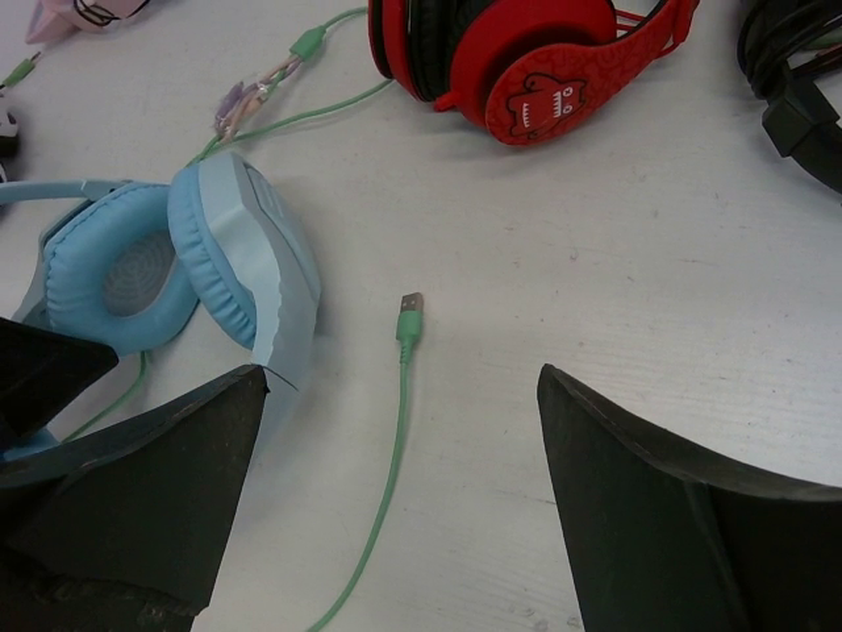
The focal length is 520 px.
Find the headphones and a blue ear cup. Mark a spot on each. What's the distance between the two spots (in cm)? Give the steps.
Headphones: at (129, 262), depth ≈ 30.6 cm
Blue ear cup: at (119, 290), depth ≈ 30.7 cm
Difference across the image ≈ 1.8 cm
Depth difference = 30.7 − 30.6 = 0.1 cm
Straight-line distance = √(difference across the image² + depth difference²) = √(1.8² + 0.1²) = 1.8 cm
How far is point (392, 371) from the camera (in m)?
0.297
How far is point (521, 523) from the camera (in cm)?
25.4
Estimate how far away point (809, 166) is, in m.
0.235
